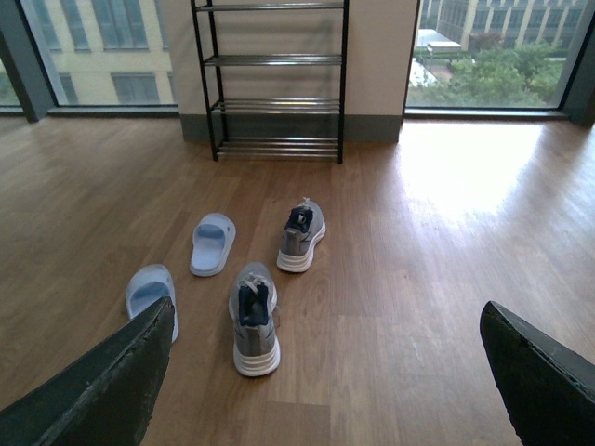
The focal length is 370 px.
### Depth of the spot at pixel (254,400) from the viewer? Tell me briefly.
The spot at pixel (254,400) has a depth from the camera of 646 millimeters.

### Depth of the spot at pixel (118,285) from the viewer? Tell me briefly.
The spot at pixel (118,285) has a depth from the camera of 885 millimeters.

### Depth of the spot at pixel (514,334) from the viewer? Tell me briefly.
The spot at pixel (514,334) has a depth from the camera of 86 millimeters.

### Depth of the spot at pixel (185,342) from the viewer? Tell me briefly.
The spot at pixel (185,342) has a depth from the camera of 750 millimeters.

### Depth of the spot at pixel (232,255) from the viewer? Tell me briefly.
The spot at pixel (232,255) has a depth from the camera of 981 millimeters.

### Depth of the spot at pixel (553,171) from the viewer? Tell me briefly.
The spot at pixel (553,171) has a depth from the camera of 1389 millimeters.

